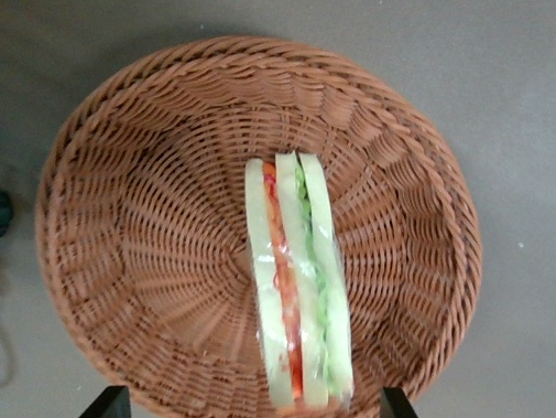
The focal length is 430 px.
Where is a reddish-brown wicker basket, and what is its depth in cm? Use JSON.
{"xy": [133, 217], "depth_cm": 31.6}
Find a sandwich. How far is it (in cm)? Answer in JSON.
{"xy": [296, 285], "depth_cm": 23.7}
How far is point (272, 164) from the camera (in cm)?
26.8
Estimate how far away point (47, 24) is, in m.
0.280
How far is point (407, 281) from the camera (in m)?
0.314
